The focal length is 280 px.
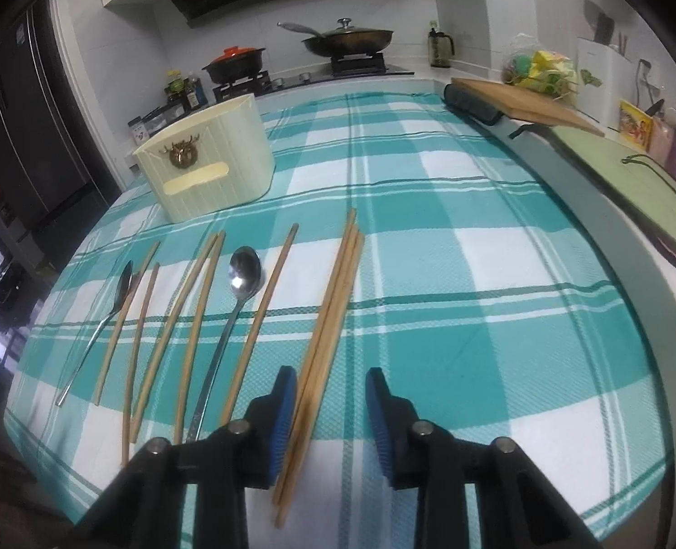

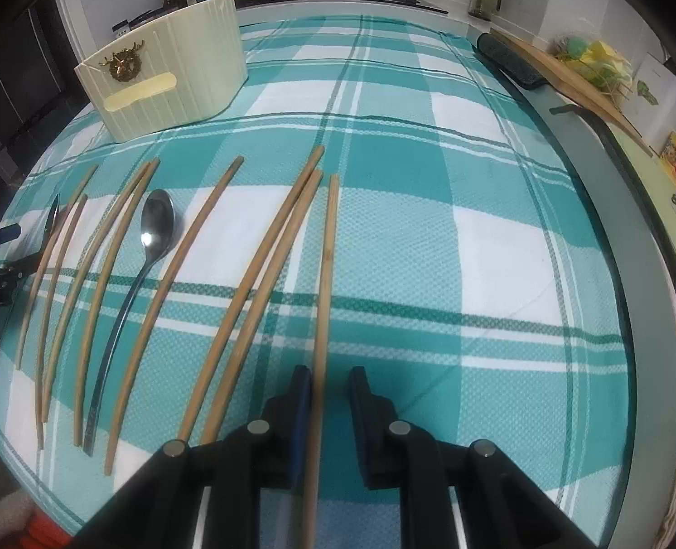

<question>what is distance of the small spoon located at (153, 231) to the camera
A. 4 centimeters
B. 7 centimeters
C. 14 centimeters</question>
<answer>C.</answer>
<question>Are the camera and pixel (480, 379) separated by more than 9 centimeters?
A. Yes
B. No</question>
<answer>A.</answer>
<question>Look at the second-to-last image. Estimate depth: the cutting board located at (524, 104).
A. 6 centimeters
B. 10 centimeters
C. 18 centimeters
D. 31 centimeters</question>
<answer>D.</answer>
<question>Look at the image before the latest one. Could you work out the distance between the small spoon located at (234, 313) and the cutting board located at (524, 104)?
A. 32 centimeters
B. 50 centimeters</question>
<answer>B.</answer>
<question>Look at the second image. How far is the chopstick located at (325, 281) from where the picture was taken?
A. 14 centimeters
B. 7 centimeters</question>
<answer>A.</answer>
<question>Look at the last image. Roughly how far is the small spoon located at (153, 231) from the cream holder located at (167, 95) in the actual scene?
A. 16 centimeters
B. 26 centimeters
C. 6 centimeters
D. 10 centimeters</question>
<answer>A.</answer>
